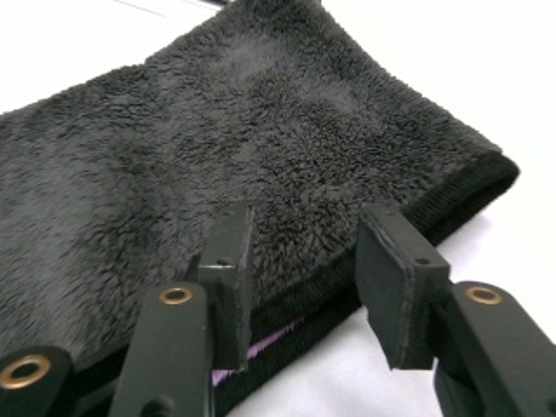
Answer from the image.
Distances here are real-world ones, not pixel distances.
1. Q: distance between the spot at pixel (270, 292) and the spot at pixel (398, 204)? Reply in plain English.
It's about 4.7 centimeters.
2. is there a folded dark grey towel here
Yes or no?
yes
